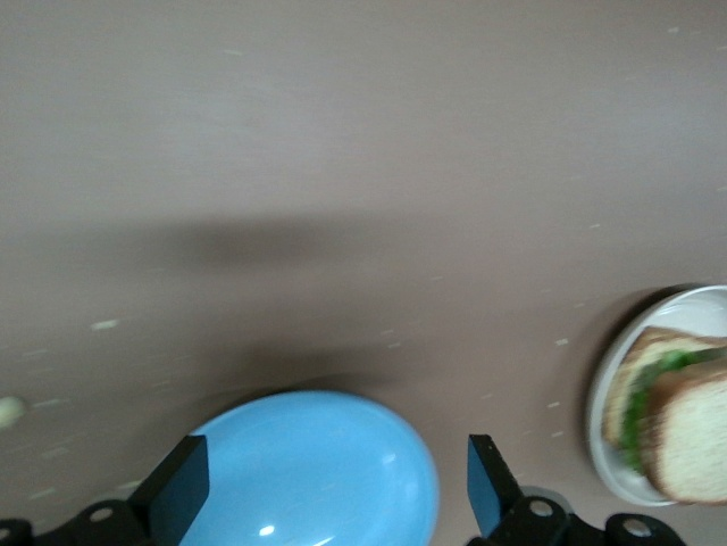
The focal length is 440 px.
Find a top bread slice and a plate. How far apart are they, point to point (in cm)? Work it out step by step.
Top bread slice: at (685, 431), depth ≈ 31.7 cm
Plate: at (698, 312), depth ≈ 37.7 cm
Offset in the image plane ≈ 9.9 cm
Depth offset = 37.7 − 31.7 = 6.0 cm
Total distance = √(offset in the image plane² + depth offset²) = √(9.9² + 6.0²) = 11.6 cm
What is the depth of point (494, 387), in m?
0.345
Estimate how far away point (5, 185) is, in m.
0.233
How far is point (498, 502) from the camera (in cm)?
11.4
